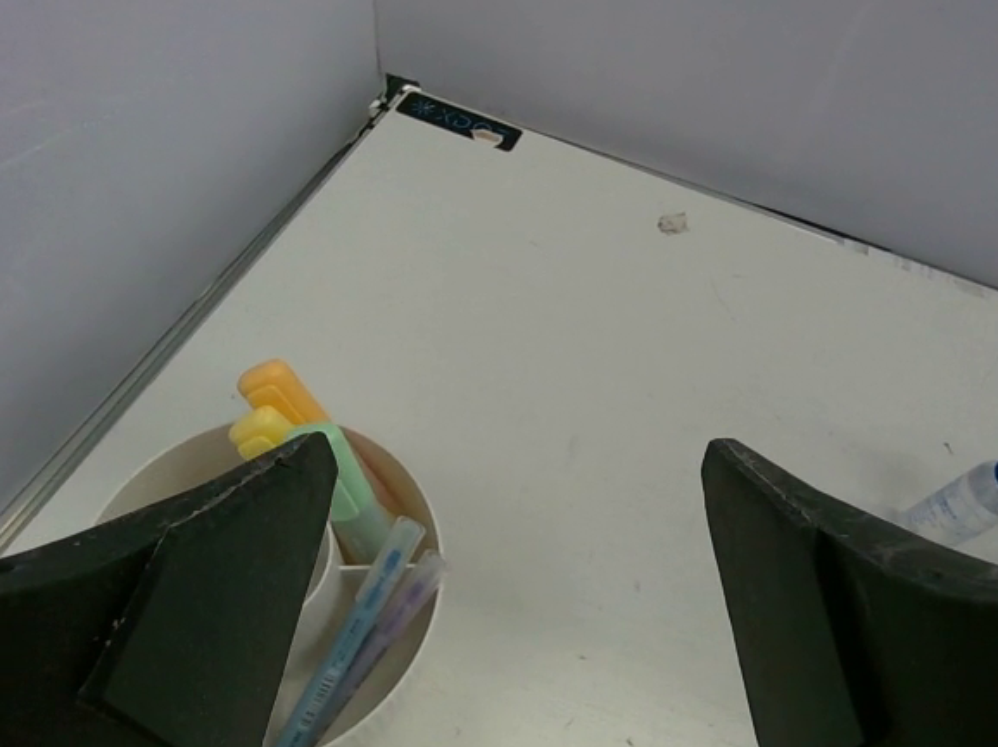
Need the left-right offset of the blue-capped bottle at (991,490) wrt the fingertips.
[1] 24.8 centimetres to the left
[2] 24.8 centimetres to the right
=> 2
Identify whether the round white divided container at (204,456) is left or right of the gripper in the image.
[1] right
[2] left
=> 2
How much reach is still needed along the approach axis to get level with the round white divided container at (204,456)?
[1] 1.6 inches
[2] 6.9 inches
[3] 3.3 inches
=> 3
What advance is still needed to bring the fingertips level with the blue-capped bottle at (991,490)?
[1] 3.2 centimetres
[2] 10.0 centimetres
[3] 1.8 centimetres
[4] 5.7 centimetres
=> 2
